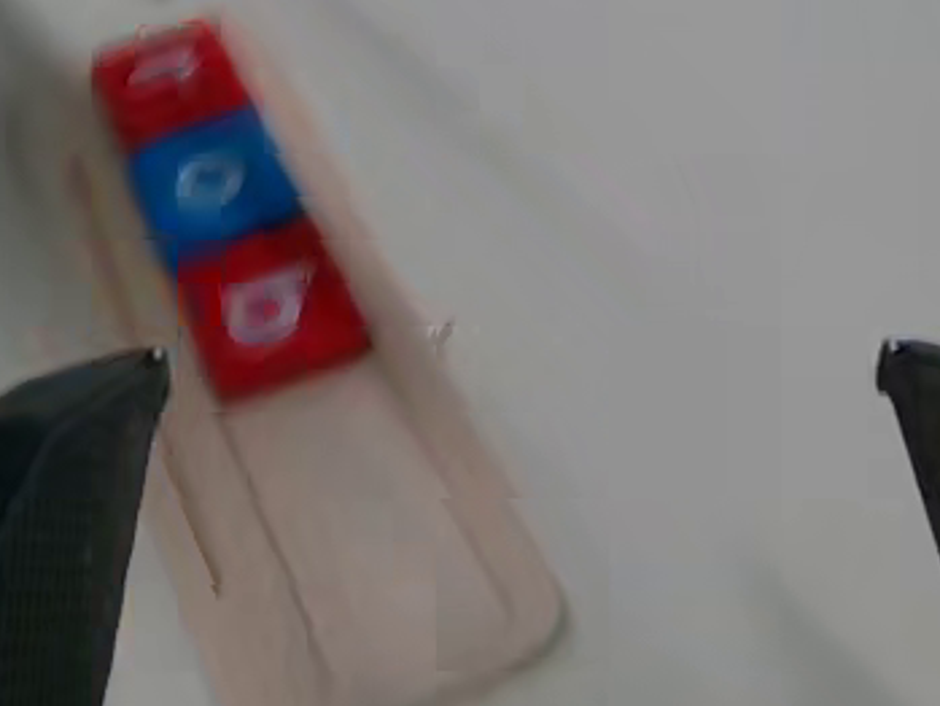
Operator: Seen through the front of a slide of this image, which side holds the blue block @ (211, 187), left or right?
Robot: Left
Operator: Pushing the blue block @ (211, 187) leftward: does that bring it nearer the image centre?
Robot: No
